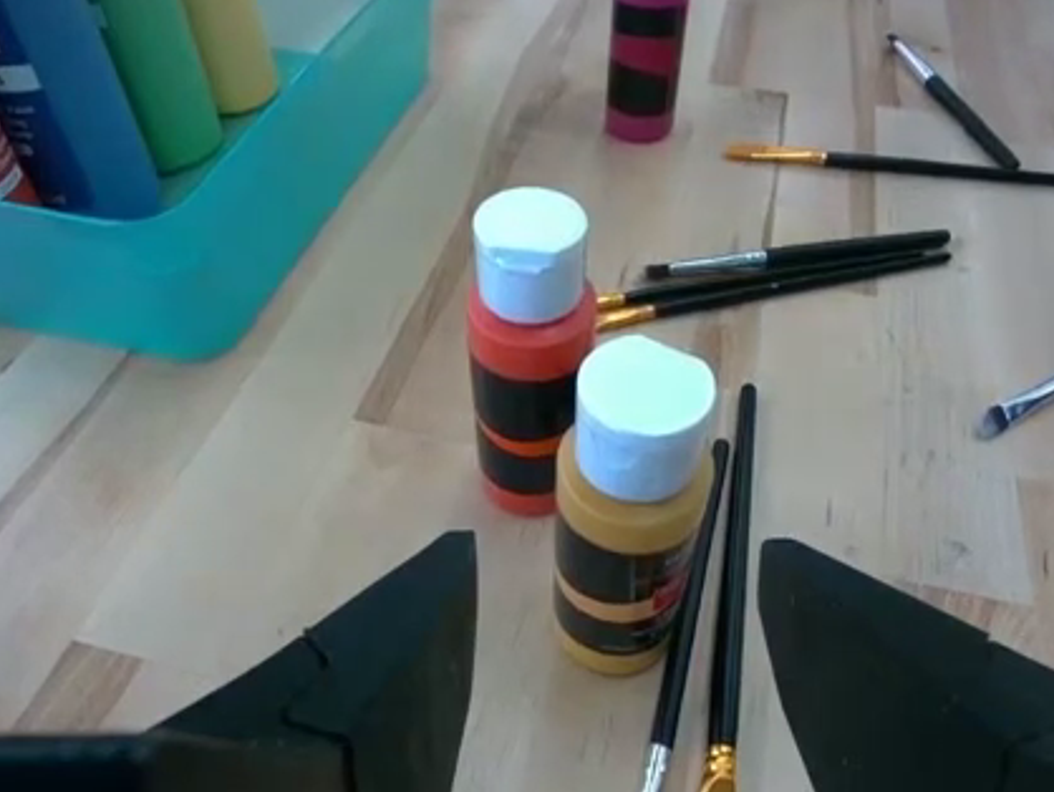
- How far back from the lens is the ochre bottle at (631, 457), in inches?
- 6.3 in
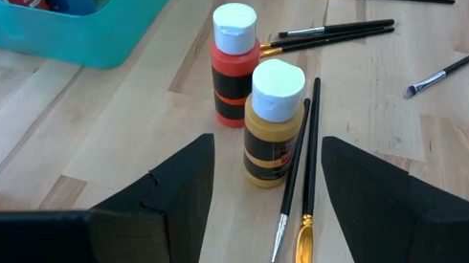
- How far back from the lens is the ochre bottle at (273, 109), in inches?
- 6.4 in
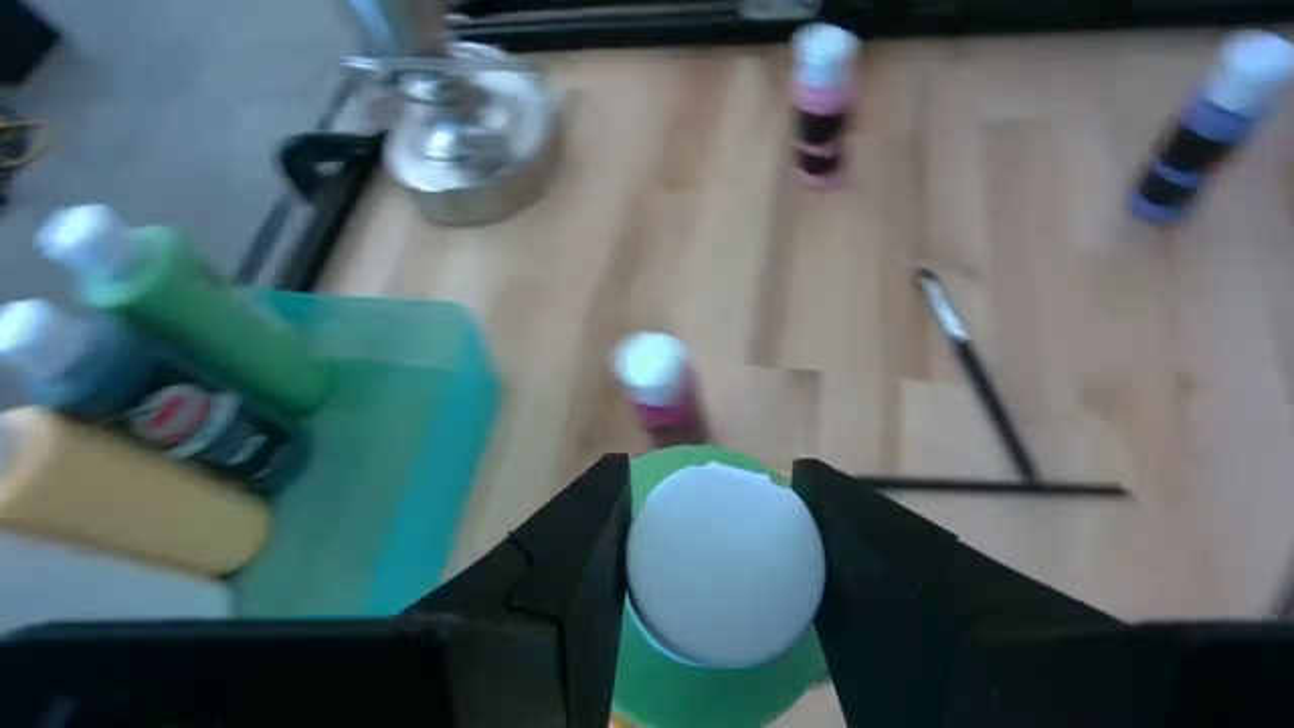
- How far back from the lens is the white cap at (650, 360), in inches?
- 11.0 in
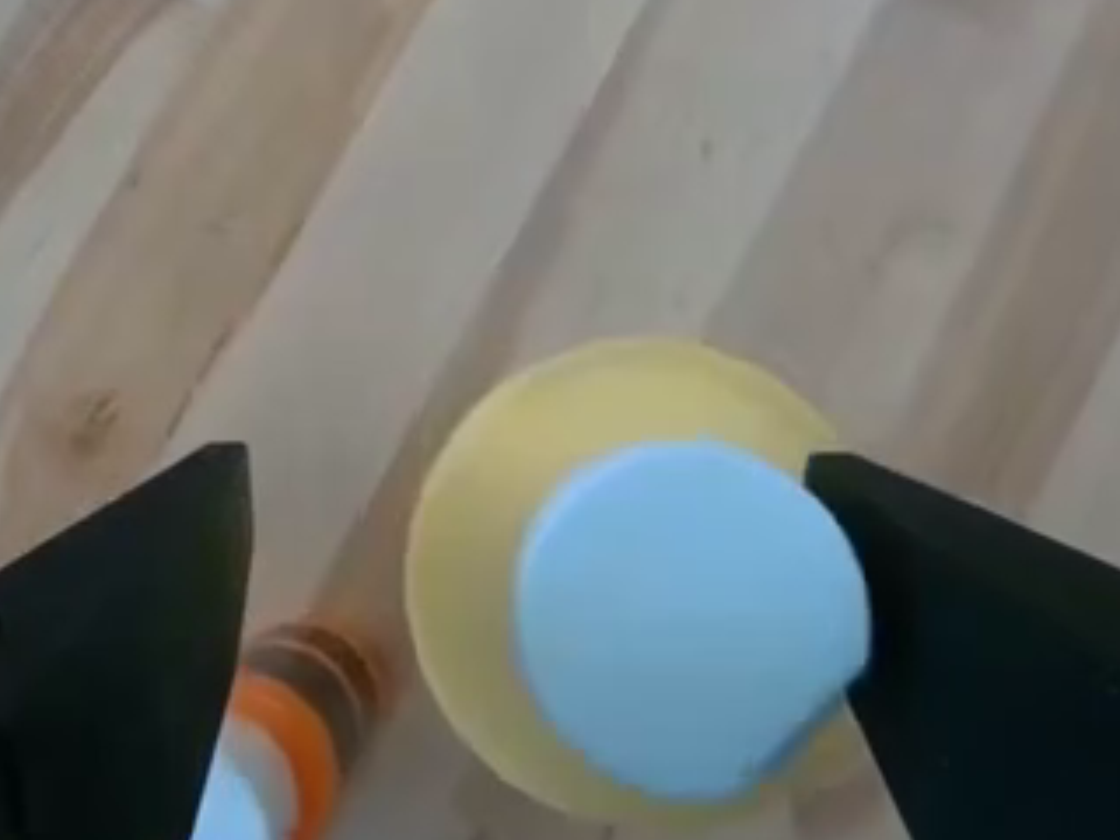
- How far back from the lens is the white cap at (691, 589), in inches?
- 3.6 in
